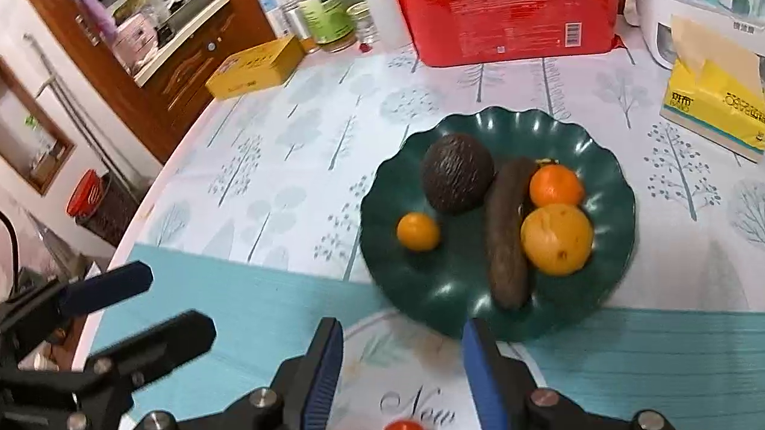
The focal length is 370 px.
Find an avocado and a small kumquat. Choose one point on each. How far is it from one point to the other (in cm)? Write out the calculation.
Avocado: at (457, 173), depth ≈ 29.0 cm
Small kumquat: at (418, 232), depth ≈ 30.0 cm
Difference across the image ≈ 5.7 cm
Depth difference = 30.0 − 29.0 = 1.0 cm
Straight-line distance = √(difference across the image² + depth difference²) = √(5.7² + 1.0²) = 5.8 cm
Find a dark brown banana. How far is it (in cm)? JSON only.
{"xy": [506, 232], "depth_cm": 26.8}
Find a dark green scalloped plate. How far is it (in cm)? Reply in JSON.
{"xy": [606, 285], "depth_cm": 23.3}
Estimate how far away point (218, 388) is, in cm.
30.0
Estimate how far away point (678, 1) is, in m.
0.265
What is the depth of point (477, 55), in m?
0.438
